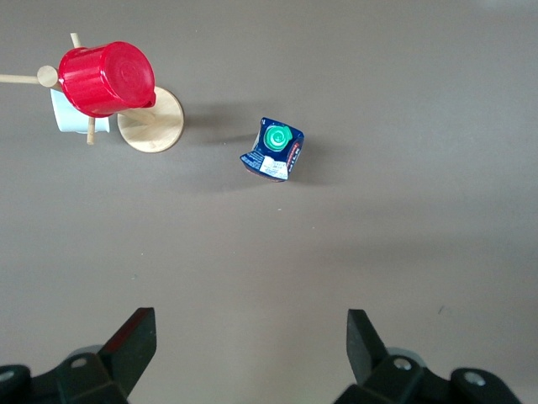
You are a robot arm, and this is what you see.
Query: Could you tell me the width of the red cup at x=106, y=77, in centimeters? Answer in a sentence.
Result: I'd estimate 10.0 centimeters.
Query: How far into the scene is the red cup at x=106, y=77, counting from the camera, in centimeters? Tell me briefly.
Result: 33.4 centimeters from the camera.
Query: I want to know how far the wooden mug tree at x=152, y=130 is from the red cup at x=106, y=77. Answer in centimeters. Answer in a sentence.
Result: That's roughly 27.5 centimeters.
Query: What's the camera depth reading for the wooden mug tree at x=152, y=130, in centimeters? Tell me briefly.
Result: 60.4 centimeters or so.
